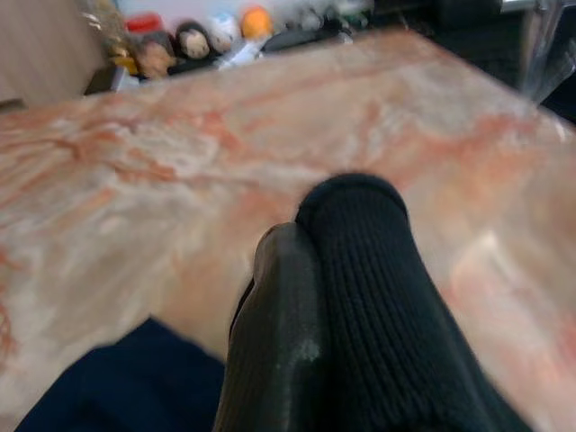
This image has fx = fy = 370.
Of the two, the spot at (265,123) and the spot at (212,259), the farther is the spot at (265,123).
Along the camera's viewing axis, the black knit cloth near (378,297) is 6.4 cm out.
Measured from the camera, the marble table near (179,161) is 44.9 cm away.
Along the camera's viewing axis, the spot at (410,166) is 37.5 cm out.
